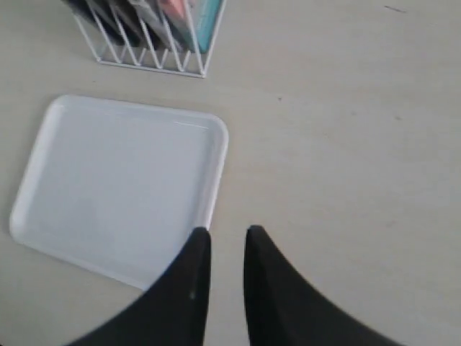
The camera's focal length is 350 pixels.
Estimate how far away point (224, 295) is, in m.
0.345
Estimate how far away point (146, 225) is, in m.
0.387
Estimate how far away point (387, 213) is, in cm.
32.0
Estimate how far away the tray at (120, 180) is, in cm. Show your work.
True size: about 19.6 cm
Edges: (93, 270), (148, 106)
Size in the image = sqrt((148 - 93)^2 + (270 - 106)^2) = 173 px
Distance = focal length * true size / size in the image = 350 * 19.6 / 173 = 39.7 cm
